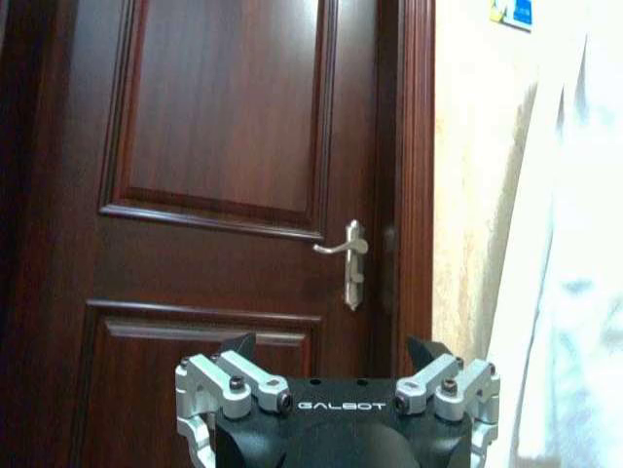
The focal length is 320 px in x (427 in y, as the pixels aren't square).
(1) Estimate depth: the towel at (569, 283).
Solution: Somewhere near 72.8cm.
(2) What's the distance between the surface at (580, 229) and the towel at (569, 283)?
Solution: 10.6cm
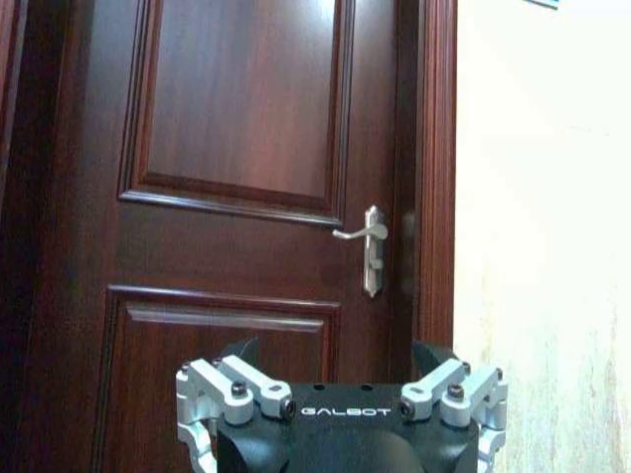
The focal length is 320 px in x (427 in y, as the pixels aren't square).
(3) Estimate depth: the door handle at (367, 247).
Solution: Somewhere near 70.0cm.
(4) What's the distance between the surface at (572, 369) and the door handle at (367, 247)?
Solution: 47.6cm
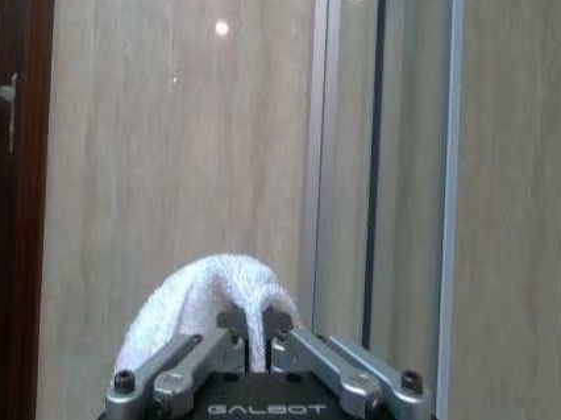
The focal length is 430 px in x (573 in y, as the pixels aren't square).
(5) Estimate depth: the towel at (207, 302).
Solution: Somewhere near 21.2cm.
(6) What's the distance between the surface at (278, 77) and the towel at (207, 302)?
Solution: 64.7cm
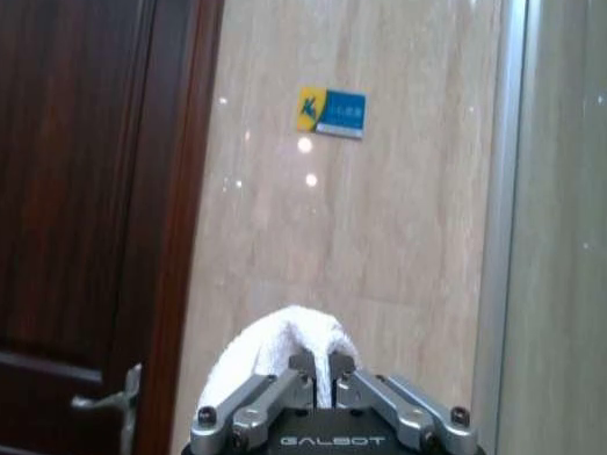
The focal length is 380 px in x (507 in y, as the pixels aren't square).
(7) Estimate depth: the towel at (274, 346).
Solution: Somewhere near 21.2cm.
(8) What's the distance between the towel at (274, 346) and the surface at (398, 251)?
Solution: 49.7cm
